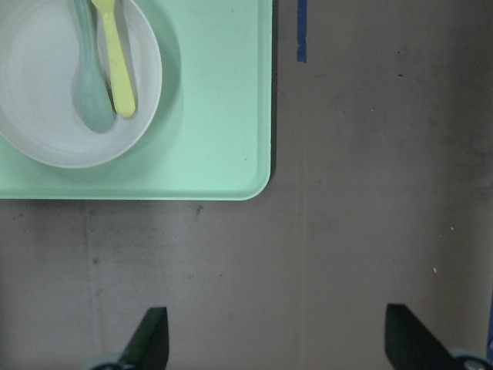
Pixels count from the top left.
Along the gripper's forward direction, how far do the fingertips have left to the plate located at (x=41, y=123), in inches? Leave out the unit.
9.7

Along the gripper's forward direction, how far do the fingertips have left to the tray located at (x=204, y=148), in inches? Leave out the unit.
9.9

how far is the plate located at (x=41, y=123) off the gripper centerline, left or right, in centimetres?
left 24.3

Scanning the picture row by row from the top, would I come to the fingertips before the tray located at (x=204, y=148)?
no

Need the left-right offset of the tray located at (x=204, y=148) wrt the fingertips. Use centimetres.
left 6.3

